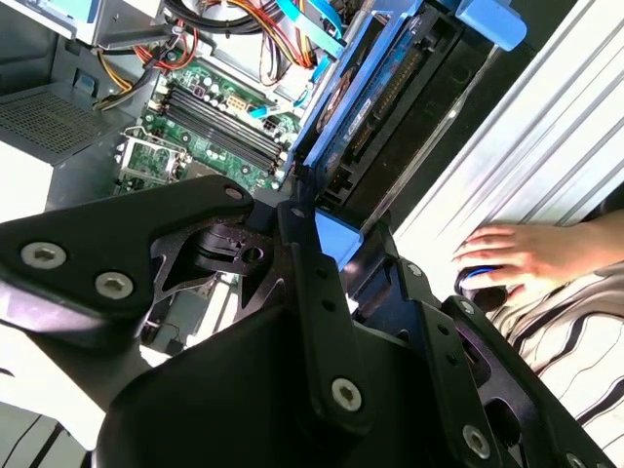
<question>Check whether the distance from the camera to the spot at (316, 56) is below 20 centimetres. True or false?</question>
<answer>False</answer>
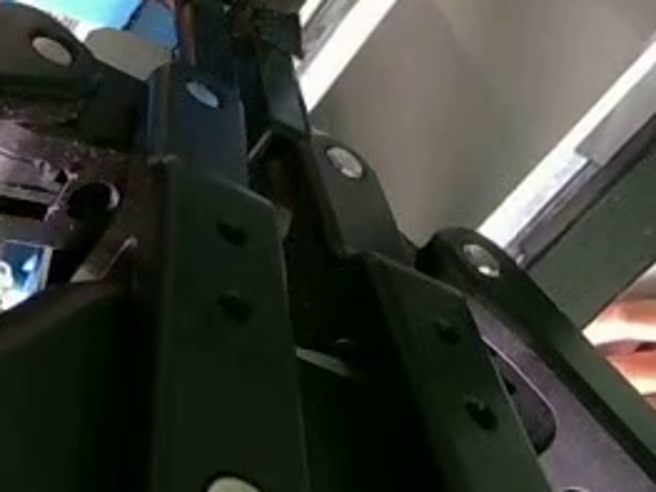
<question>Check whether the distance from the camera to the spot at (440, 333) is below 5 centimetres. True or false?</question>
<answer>False</answer>
